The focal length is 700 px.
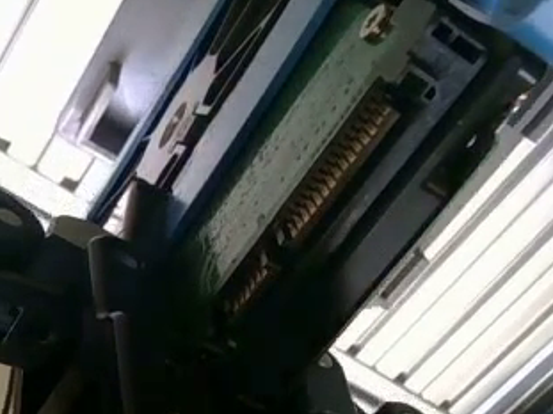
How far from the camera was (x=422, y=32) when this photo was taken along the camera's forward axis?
98mm

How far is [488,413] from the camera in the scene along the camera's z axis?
46.7 centimetres

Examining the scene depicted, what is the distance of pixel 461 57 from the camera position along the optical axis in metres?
0.098

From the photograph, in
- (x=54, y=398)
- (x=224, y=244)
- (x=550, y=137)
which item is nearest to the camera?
(x=54, y=398)

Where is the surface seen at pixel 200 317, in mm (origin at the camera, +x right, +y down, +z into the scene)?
(-12, 17, 109)

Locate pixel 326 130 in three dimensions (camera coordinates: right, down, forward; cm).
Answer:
(0.7, -1.1, 10.6)

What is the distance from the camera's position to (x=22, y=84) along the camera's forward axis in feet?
1.114

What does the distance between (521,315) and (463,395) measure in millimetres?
64

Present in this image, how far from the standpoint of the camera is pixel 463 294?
1.404ft

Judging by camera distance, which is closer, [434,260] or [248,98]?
[248,98]

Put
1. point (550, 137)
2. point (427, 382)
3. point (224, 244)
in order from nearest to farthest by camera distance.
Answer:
1. point (224, 244)
2. point (550, 137)
3. point (427, 382)

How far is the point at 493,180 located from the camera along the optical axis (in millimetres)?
399

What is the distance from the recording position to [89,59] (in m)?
0.341

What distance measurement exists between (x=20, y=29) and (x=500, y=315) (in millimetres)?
314

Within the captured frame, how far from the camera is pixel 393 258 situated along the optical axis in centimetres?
10.4

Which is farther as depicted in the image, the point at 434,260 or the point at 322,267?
the point at 434,260

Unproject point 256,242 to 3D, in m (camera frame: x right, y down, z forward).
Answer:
(-0.003, 0.005, 0.107)

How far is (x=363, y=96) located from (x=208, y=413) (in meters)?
0.048

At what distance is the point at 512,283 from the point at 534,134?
107 millimetres

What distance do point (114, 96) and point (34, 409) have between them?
0.873 feet

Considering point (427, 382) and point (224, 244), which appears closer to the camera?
point (224, 244)

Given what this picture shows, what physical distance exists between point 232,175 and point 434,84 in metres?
0.041

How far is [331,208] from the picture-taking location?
0.335 feet
